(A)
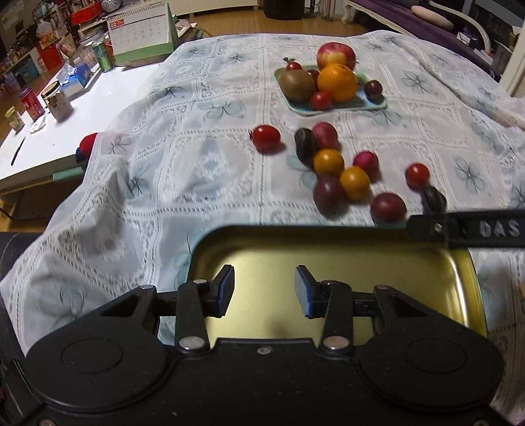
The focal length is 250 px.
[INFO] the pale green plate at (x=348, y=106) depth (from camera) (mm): 382
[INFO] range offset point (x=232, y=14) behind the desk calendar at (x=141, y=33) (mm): 1355
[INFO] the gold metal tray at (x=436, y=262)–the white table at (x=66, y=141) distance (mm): 931
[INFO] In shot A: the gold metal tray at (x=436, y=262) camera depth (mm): 243
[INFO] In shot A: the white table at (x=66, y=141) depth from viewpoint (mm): 550
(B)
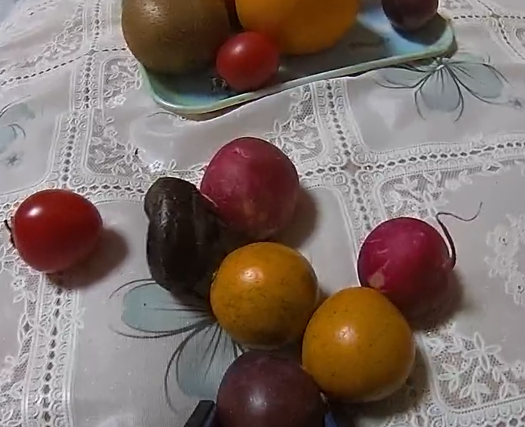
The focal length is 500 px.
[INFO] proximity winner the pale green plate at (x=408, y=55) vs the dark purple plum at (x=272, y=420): dark purple plum
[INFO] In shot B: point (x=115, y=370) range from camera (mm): 165
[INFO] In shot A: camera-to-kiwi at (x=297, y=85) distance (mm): 359
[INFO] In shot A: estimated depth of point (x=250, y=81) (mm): 416
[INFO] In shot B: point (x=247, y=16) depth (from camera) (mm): 264
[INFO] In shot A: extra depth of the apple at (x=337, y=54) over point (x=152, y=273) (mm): 94
